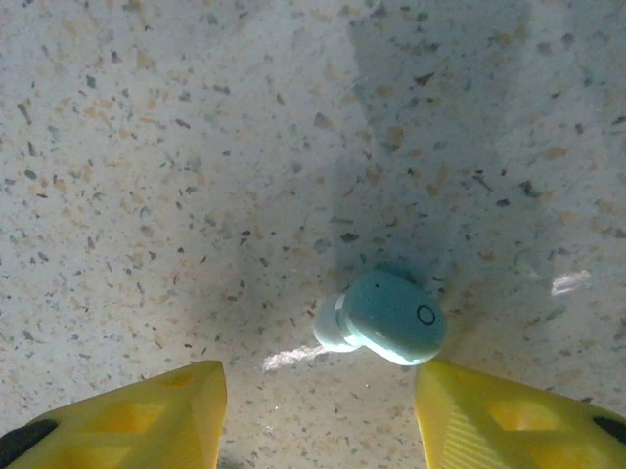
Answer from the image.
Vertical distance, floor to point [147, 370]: 0 in
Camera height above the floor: 3 in
